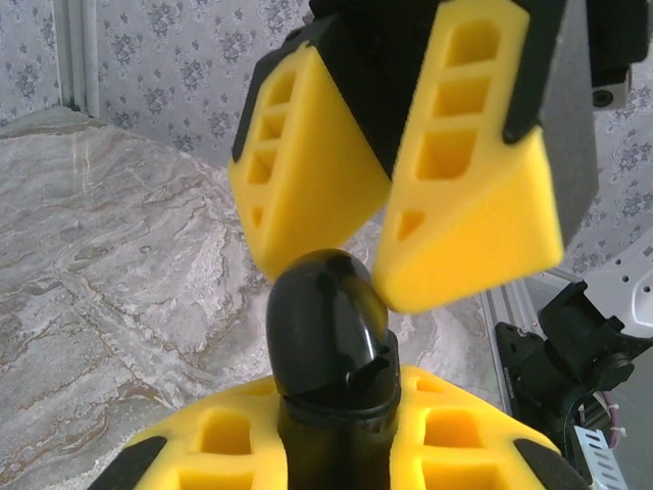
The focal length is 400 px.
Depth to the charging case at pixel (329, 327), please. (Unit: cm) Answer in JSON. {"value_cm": 6}
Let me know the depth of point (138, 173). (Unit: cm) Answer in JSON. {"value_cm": 57}
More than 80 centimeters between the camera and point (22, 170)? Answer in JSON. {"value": false}
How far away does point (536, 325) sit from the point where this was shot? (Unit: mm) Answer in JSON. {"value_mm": 579}
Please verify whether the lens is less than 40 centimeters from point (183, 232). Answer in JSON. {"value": false}
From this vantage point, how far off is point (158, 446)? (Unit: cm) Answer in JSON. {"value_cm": 6}
